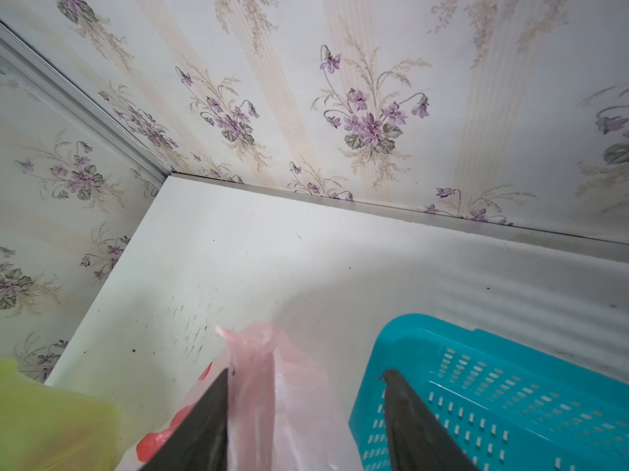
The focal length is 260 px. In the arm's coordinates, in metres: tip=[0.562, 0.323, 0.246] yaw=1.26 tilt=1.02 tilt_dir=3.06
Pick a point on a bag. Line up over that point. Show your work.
Bag: at (2, 422)
Going straight down, the gripper lands at: (367, 390)
Error right in the picture ≈ -0.387 m
Error up in the picture ≈ -0.030 m
Picture right, in the arm's axes = (cos(yaw), sin(yaw)) = (cos(1.26), sin(1.26)) = (0.306, 0.952)
Picture up, in the arm's axes = (-sin(yaw), cos(yaw)) = (-0.952, 0.306)
Move = error right * picture right + error up * picture up = -0.387 * (0.306, 0.952) + (-0.030) * (-0.952, 0.306) = (-0.090, -0.378) m
Goal = tip + move = (0.562, 0.323) + (-0.090, -0.378) = (0.472, -0.055) m
Distance to move = sqrt((-0.090)^2 + (-0.378)^2) = 0.389 m
Lined up already (within 0.02 m)? 0.389 >= 0.02, so no
